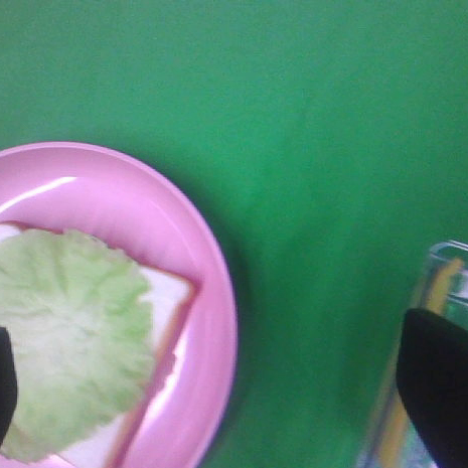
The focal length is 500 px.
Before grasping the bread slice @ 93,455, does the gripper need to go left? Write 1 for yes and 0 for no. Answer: 1
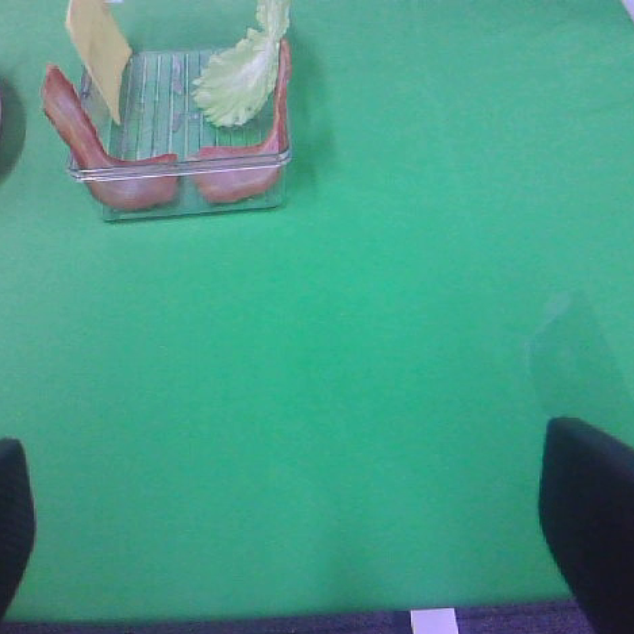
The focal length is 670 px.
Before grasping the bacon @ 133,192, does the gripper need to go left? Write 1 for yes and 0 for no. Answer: 1
